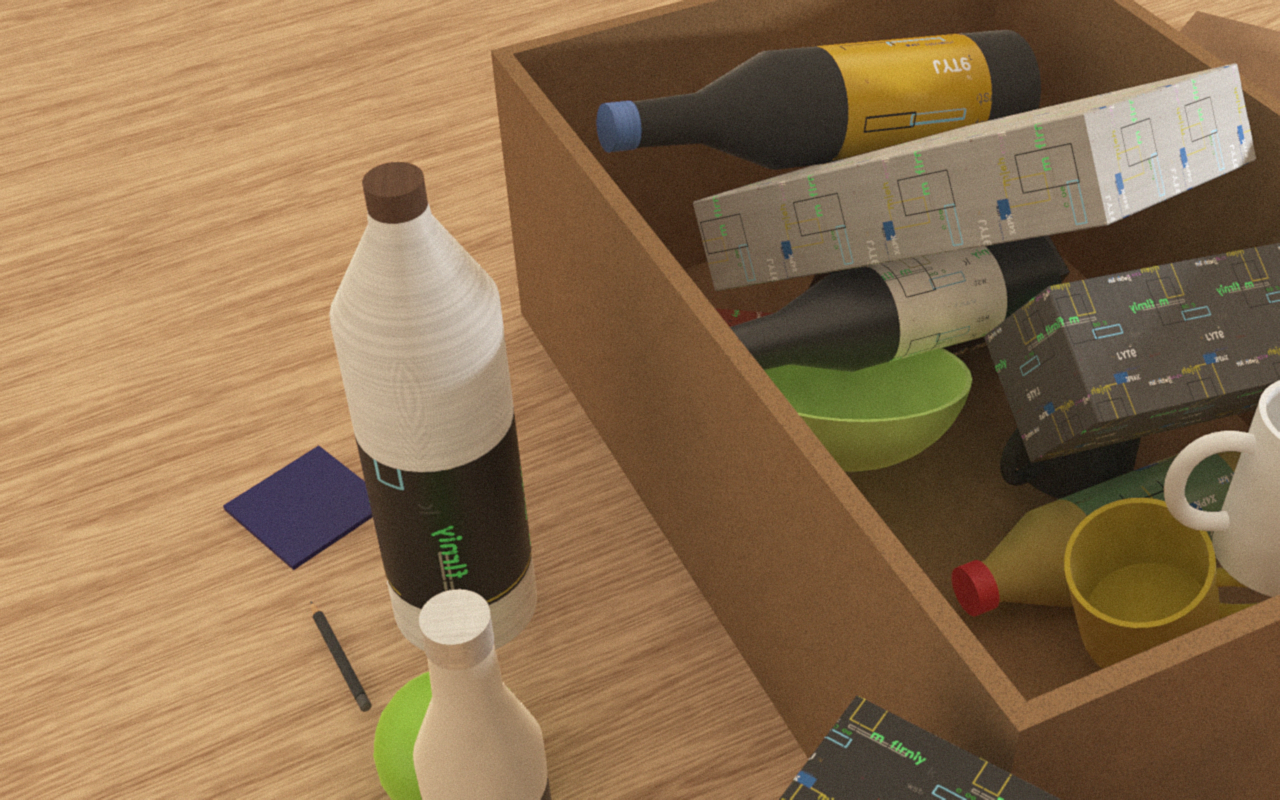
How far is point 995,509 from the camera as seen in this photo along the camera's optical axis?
102.4 centimetres

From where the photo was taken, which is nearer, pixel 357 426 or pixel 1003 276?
pixel 357 426

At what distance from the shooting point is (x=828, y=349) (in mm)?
945

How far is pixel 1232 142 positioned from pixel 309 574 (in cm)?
61.1

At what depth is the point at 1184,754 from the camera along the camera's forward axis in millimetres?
714

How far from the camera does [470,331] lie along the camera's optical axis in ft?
2.656

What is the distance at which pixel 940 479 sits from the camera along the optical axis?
1046 mm

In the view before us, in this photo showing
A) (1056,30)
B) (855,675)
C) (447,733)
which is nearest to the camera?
(447,733)

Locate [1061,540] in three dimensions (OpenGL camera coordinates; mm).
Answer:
(242, -81, -925)

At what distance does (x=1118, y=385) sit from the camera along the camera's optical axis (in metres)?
0.843

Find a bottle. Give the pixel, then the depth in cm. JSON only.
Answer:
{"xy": [902, 307], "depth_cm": 94.9}

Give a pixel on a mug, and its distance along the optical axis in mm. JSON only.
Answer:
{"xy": [1141, 579], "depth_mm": 918}

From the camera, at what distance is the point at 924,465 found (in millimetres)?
1056

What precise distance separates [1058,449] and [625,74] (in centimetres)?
40.5

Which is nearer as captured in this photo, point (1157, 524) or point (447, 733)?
point (447, 733)

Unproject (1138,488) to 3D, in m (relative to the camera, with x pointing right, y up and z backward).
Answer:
(0.294, -0.052, -0.949)

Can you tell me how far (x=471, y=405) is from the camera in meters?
0.834

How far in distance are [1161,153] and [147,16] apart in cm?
105.6

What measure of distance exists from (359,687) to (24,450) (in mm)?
339
